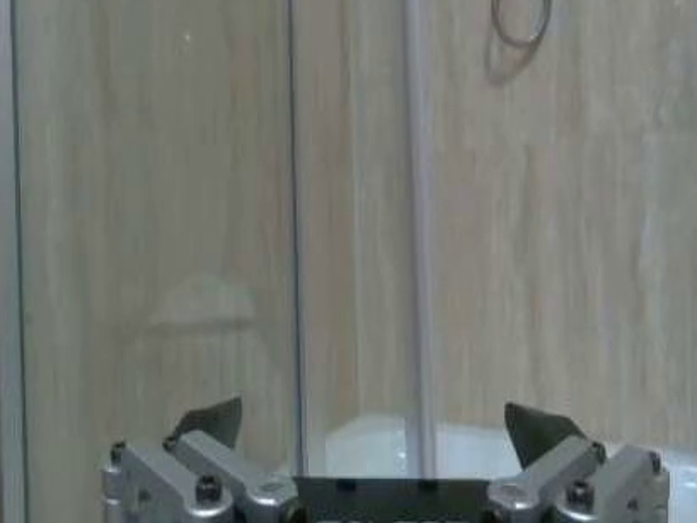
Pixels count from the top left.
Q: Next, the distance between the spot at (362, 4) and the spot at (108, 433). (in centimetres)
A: 40.9 centimetres.
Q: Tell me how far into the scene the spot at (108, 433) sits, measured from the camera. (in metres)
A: 0.573 metres.
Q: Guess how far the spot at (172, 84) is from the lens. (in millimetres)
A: 514 millimetres.
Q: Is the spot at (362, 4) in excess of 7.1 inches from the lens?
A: Yes.
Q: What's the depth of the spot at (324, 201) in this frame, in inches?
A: 17.2 inches.
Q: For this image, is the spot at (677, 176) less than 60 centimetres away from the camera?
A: No.
